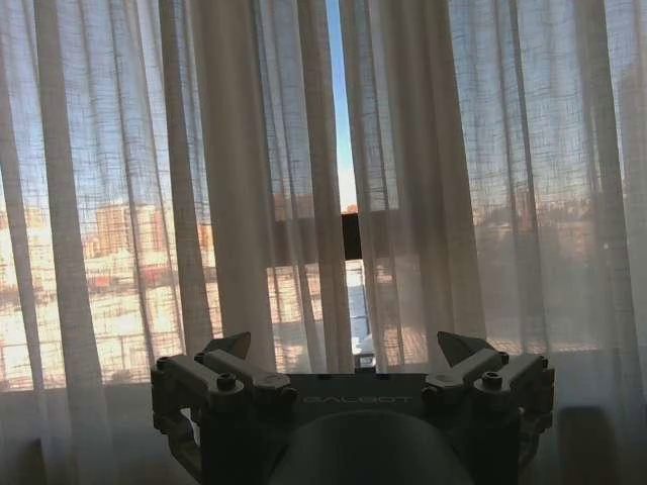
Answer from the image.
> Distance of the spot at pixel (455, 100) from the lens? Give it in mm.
4896 millimetres
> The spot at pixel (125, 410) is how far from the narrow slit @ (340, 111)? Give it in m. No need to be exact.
4.50 metres
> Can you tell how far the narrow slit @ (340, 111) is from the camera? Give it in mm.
5022 millimetres
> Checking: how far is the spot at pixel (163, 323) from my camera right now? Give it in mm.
4937 millimetres
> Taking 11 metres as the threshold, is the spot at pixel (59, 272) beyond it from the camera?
No
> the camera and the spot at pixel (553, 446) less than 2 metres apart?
No
